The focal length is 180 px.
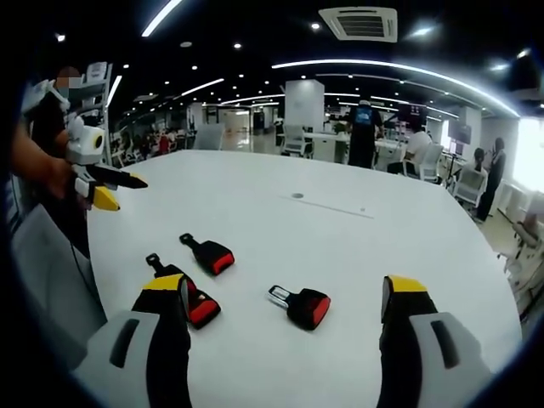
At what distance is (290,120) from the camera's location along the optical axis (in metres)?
5.24

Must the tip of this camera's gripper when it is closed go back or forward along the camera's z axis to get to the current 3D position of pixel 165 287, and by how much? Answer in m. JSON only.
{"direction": "back", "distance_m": 0.050}

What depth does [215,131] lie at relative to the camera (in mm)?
1773

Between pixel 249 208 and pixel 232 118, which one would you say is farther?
pixel 232 118

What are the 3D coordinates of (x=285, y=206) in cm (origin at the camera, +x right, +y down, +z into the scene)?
(2.1, 2.2, 55.0)

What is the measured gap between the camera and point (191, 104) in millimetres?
5856

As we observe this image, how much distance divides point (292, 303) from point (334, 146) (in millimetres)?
3316

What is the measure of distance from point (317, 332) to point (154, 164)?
1.69 meters

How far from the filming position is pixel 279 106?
5.90 metres

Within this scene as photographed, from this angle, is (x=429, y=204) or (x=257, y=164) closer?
(x=429, y=204)

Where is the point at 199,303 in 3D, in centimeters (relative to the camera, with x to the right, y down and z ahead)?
(-10.9, 14.3, 20.0)

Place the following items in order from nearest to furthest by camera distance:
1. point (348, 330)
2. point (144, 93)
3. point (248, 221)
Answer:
point (348, 330)
point (248, 221)
point (144, 93)

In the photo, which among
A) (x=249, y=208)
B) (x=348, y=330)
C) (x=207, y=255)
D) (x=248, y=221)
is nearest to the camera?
(x=348, y=330)

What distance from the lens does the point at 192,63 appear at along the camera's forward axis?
376.3 centimetres

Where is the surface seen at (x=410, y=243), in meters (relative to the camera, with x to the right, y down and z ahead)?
(0.330, 0.109, 0.352)

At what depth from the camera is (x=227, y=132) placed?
595.1 cm

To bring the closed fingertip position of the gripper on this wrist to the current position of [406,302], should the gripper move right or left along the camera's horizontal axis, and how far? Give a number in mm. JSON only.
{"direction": "right", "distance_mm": 59}

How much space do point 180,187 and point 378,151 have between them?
295.1 cm

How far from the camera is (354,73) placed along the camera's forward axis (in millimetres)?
4147

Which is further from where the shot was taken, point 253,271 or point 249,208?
point 249,208

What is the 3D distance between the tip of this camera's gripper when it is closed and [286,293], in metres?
0.15

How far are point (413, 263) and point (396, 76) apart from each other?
5.82 m

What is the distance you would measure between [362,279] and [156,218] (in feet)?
1.89

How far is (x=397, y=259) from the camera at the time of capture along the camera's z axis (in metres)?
0.31

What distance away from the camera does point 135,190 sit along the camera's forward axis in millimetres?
707

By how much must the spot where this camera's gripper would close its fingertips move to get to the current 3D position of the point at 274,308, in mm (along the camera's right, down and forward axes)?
(-10, 100, 108)

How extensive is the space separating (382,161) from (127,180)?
3.23 meters
